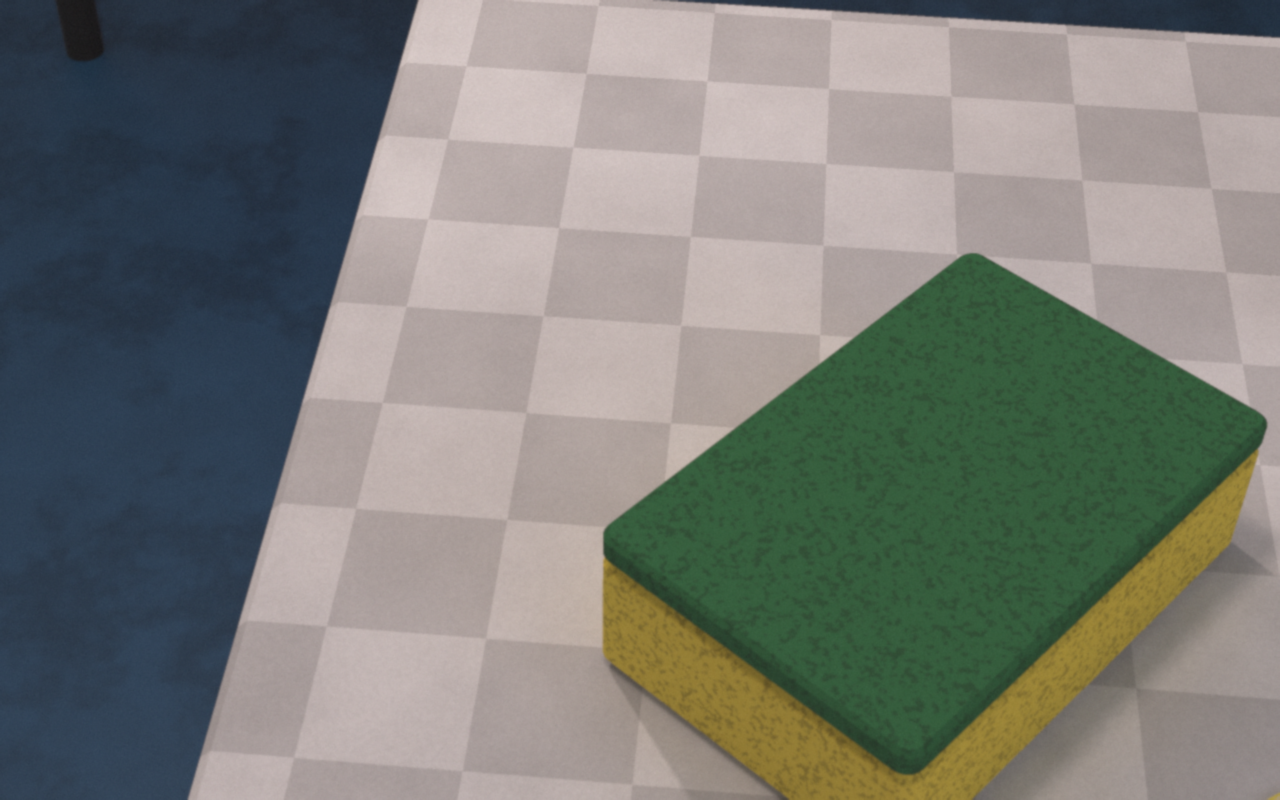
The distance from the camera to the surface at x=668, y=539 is 13.5 inches.
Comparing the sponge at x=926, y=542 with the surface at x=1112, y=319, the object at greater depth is the surface at x=1112, y=319.
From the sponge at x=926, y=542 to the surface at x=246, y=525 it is 36.6 inches.
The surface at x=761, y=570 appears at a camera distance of 13.3 inches.
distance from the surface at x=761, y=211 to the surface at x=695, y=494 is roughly 4.8 inches
